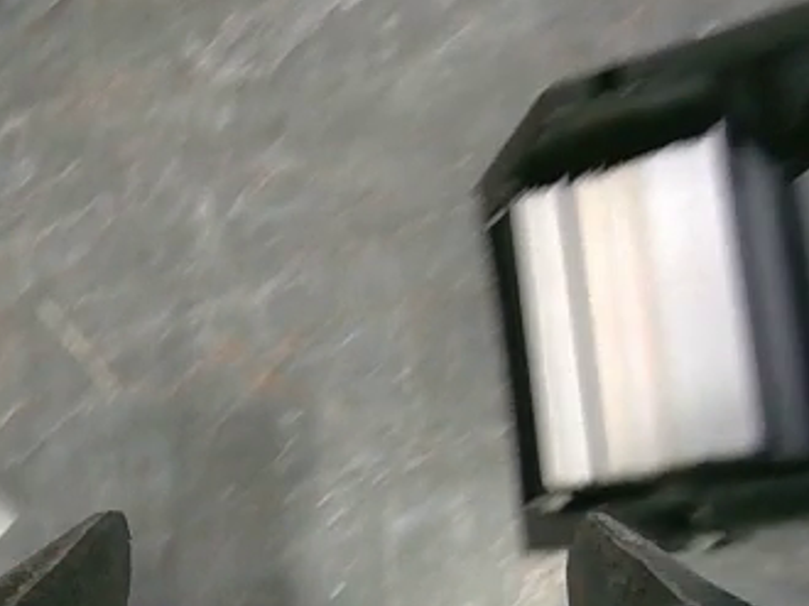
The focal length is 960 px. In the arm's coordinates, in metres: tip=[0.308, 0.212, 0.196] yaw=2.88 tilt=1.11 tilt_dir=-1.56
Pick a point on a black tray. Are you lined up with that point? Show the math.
Black tray: pixel (800, 77)
Spot straight below the gripper: (625, 552)
Error right in the image ≈ 0.065 m
Error up in the image ≈ 0.116 m
Image right, in the arm's axes = (cos(yaw), sin(yaw)) = (cos(2.88), sin(2.88)) = (-0.966, 0.259)
Image up, in the arm's axes = (-sin(yaw), cos(yaw)) = (-0.259, -0.966)
Move = error right * image right + error up * image up = 0.065 * (-0.966, 0.259) + 0.116 * (-0.259, -0.966) = (-0.093, -0.095) m
New position = tip + move = (0.308, 0.212) + (-0.093, -0.095) = (0.215, 0.117) m
Distance to move = sqrt((-0.093)^2 + (-0.095)^2) = 0.133 m
Lined up (within 0.02 m)? 0.133 >= 0.02, so no
